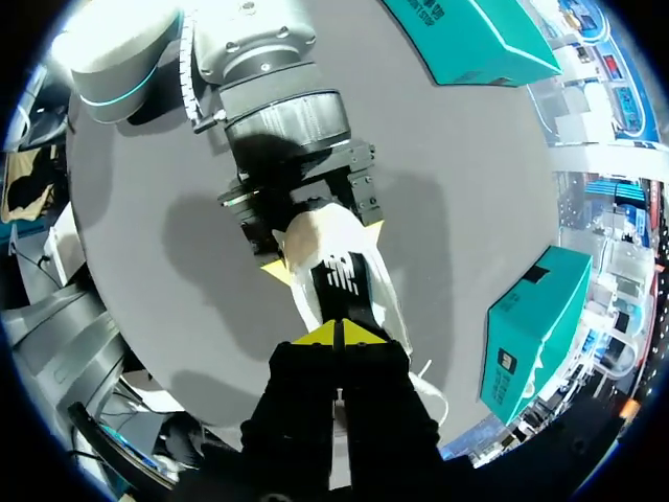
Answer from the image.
Give the depth of the insole near 341,284 relative to the camera. -> 21.9 centimeters.
Say how far pixel 352,50 is from the insole near 341,284. -> 29.9 centimeters.
I'd like to know the distance between pixel 488,326 and pixel 513,209. -> 23.6 centimeters.
Pixel 513,209 is how far from the camera? -> 31.9 centimeters.
Where along the depth axis is pixel 496,173, counting from the camera? -> 29.6 centimeters.
closer to camera: pixel 258,207 or pixel 331,263? -> Pixel 258,207.
In this picture, how far from the camera is pixel 437,169? -> 27.0 centimeters.
Which is the more faraway one, pixel 352,50 or pixel 488,326? -> Pixel 488,326.
